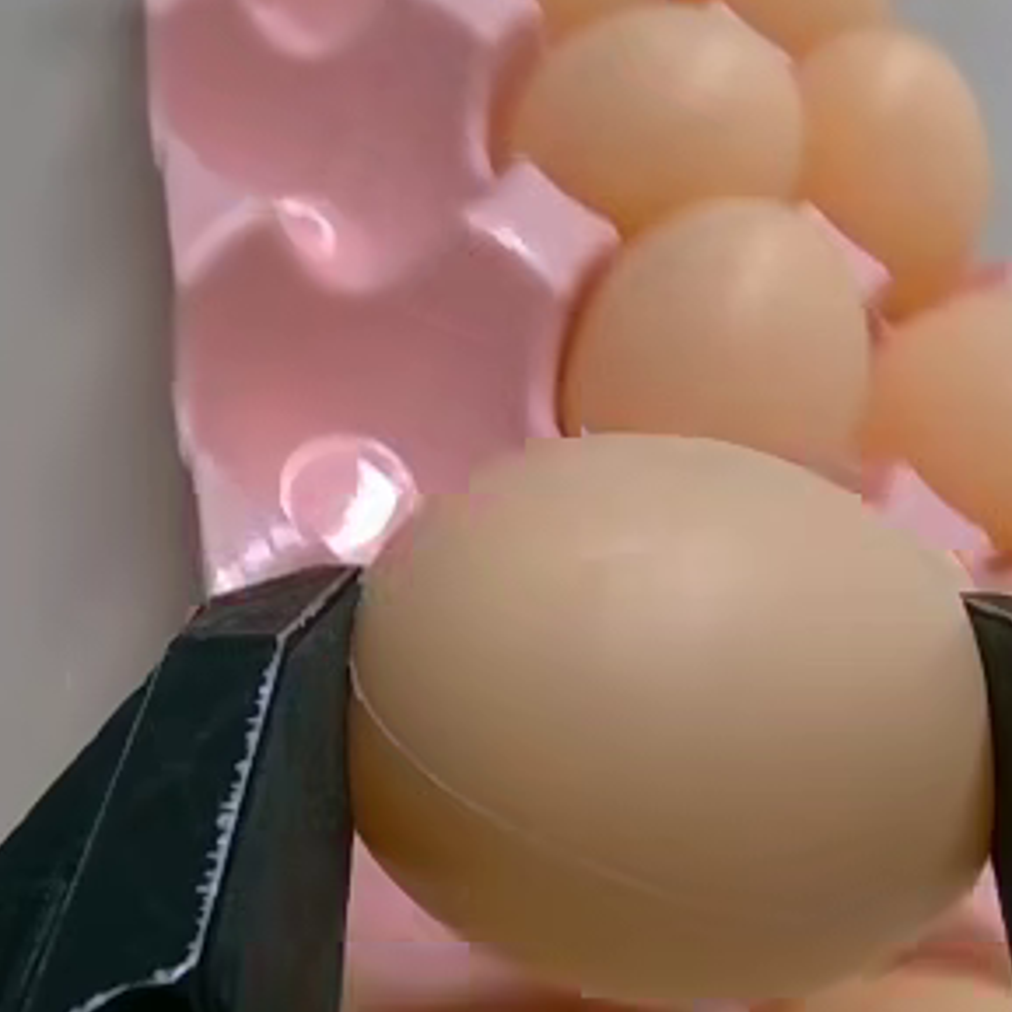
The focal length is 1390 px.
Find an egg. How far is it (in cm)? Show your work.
Pixel: (670, 761)
Endpoints: (351, 719), (985, 719)
Apparent size = 985 - 351 = 634 px
Real size ≈ 4.2 cm
Distance from the camera = focal length * real size / apparent size = 1390 * 4.2 / 634 = 9.2 cm
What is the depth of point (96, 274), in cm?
19.7
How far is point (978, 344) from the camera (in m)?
0.20
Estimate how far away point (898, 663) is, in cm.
9.1
